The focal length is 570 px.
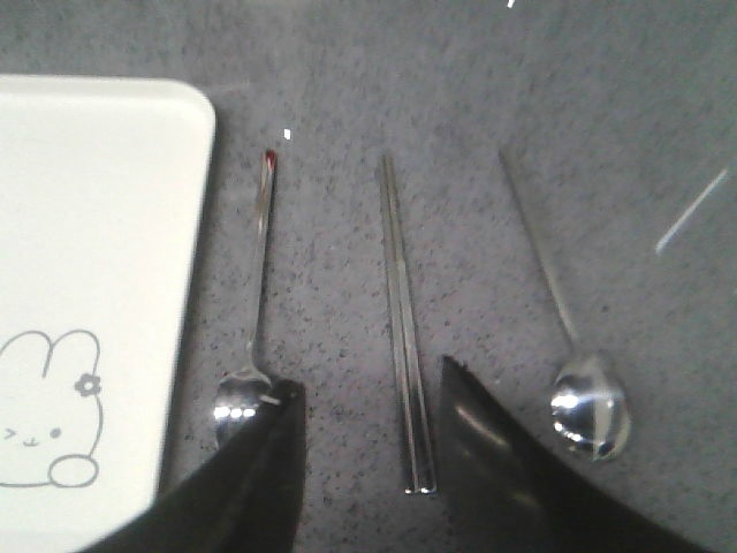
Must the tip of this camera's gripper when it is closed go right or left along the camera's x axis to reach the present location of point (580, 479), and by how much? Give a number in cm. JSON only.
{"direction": "right", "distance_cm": 2.5}

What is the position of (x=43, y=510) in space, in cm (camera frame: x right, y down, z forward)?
(-13.5, 10.4, 23.9)

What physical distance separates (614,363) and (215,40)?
1.028ft

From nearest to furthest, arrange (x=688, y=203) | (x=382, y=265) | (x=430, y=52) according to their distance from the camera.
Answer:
1. (x=382, y=265)
2. (x=688, y=203)
3. (x=430, y=52)

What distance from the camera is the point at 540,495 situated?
0.234ft

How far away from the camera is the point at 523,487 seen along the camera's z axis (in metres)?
0.074

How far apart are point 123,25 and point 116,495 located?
29.9 cm

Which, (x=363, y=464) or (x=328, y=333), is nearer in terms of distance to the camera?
(x=363, y=464)

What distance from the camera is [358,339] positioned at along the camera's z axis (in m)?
0.282

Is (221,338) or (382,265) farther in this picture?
(382,265)

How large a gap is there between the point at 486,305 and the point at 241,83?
0.208m

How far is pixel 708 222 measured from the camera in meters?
0.323

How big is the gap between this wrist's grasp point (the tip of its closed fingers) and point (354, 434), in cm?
15.1

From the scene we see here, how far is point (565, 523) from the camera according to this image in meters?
0.065

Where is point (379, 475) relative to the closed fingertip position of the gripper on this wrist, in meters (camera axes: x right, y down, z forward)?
(0.003, 0.062, 0.136)

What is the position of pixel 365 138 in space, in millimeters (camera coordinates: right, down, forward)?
(0, -75, 344)

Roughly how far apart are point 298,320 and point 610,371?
0.510 feet

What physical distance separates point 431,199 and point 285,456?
249 millimetres

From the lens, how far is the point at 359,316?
0.288 meters

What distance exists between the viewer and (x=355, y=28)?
39.3cm

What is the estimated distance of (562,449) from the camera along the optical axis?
0.261m

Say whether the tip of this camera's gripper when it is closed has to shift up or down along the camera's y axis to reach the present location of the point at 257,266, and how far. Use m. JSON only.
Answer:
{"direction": "up", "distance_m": 0.030}

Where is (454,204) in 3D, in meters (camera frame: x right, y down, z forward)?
(0.051, -0.033, 0.323)

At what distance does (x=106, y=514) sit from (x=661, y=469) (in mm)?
243

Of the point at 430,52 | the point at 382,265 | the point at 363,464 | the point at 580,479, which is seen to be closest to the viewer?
the point at 580,479

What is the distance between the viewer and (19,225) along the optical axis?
0.304 meters

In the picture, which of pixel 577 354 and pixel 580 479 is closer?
pixel 580 479
